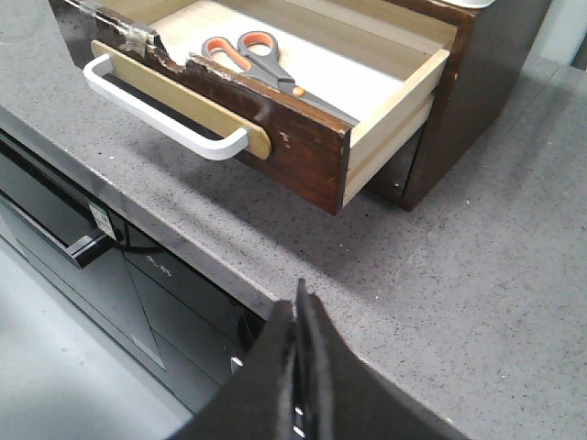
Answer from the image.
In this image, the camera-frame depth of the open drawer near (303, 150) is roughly 302 millimeters.
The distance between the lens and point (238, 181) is 503 millimeters.
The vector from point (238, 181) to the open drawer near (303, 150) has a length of 212 millimeters.
